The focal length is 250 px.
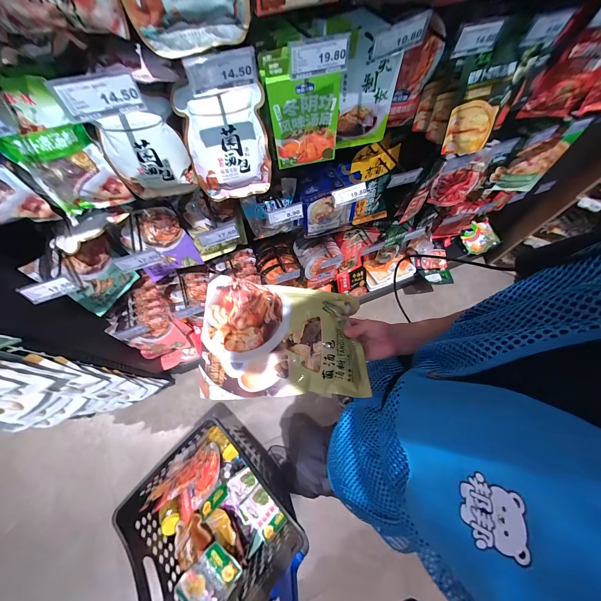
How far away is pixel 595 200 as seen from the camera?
1271 mm

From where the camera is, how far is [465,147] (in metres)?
0.765

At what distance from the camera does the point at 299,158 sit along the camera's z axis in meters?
0.614

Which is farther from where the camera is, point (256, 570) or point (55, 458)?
point (55, 458)

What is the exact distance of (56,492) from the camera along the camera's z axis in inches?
48.27

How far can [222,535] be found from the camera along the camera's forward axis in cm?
81.4

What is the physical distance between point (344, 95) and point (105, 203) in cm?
62.2

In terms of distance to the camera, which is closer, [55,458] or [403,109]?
[403,109]

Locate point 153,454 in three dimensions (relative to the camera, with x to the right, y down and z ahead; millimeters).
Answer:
(-734, 767, 1271)

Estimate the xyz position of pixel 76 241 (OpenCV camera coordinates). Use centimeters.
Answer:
(-57.4, -15.0, 65.3)

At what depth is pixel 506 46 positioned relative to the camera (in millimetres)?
636

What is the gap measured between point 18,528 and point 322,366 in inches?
70.55

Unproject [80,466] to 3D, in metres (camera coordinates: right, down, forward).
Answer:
(-1.091, 0.822, 1.259)

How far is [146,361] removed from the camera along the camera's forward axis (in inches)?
43.07

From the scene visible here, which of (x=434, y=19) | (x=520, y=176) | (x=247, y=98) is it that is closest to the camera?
(x=247, y=98)

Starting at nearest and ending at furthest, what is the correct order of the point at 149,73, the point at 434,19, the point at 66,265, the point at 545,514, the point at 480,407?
1. the point at 545,514
2. the point at 480,407
3. the point at 149,73
4. the point at 434,19
5. the point at 66,265

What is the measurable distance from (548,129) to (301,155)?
98.6cm

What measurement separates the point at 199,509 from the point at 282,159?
3.598 feet

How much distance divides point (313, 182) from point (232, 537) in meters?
1.157

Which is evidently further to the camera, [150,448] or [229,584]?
[150,448]

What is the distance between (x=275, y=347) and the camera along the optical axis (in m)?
0.401

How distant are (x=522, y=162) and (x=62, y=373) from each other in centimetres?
184.2

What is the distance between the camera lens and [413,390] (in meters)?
0.318
